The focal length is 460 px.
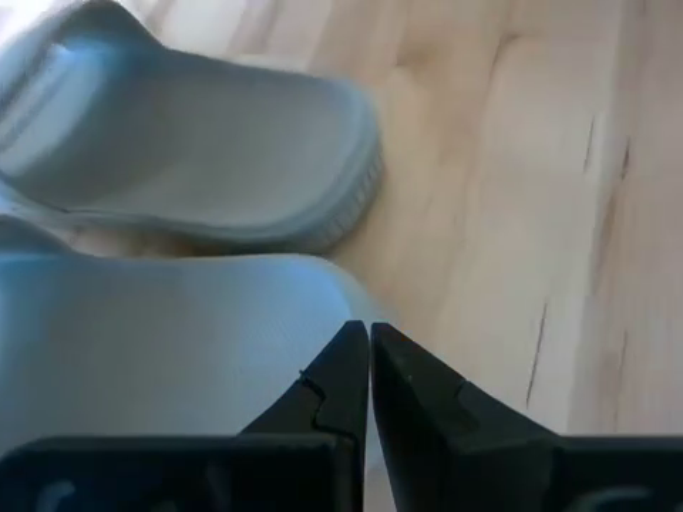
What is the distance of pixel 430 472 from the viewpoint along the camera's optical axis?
0.063 metres

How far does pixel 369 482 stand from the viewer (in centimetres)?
14.8

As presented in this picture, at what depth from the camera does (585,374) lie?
0.485 feet

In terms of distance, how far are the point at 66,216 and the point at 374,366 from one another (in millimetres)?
171

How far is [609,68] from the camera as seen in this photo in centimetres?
19.4

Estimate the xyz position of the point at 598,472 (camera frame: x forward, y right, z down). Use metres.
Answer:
(0.036, 0.020, 0.017)

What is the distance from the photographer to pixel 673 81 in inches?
7.26

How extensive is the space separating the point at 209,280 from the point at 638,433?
0.145 metres

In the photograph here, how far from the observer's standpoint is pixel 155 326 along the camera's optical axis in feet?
0.541

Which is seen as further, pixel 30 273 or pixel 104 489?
pixel 30 273

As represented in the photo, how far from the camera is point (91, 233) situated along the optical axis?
20.9 cm

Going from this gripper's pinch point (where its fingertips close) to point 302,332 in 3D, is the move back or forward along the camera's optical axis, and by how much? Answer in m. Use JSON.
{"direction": "forward", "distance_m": 0.043}

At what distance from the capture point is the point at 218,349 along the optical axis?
6.22 inches

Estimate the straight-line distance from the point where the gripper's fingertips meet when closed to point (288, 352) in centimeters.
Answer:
5.1

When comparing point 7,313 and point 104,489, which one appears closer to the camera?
point 104,489

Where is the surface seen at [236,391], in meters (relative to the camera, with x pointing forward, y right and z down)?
(0.152, -0.035, 0.045)

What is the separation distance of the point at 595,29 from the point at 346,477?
9.13 inches

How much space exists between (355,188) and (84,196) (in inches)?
4.76

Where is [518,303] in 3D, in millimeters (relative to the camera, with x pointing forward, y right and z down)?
(162, 61, 17)

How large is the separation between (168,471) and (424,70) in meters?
0.217

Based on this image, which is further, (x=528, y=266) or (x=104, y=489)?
(x=528, y=266)

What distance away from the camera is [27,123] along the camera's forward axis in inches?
8.58

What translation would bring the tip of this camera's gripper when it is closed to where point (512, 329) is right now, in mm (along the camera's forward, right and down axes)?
(49, 52, 5)

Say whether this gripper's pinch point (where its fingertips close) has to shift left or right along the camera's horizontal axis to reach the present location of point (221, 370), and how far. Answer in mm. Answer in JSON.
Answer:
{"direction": "left", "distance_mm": 47}

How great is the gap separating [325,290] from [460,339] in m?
0.051
